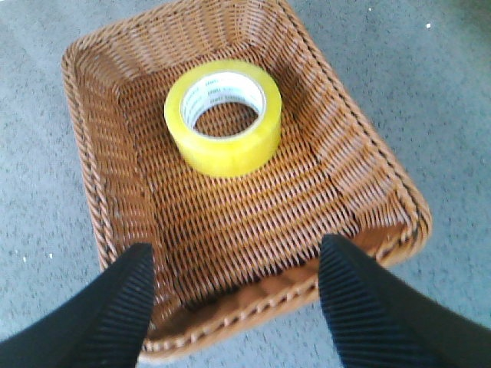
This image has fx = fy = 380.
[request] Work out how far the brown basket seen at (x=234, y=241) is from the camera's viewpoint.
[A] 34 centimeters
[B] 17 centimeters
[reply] A
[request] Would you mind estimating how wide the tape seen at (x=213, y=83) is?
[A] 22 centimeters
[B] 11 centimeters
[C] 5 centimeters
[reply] B
